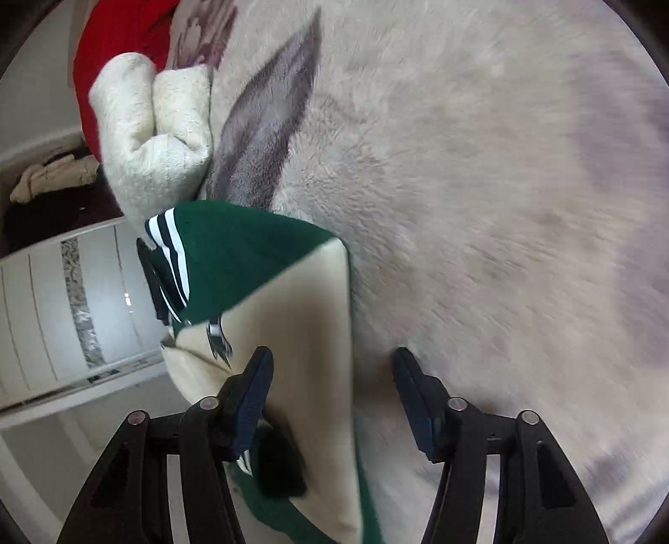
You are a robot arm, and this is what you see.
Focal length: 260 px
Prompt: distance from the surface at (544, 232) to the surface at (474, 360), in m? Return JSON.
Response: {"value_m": 0.058}

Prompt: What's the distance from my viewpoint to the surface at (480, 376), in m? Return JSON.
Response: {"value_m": 0.090}

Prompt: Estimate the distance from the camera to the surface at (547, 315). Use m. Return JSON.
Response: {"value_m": 0.068}

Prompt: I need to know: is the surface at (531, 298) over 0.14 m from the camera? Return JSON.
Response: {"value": false}

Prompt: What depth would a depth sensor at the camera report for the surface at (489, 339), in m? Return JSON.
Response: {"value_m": 0.086}

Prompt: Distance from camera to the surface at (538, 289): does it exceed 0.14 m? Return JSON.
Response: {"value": false}

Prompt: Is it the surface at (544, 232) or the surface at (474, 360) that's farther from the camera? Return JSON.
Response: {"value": "surface at (474, 360)"}

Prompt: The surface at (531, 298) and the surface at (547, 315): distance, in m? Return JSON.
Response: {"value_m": 0.009}

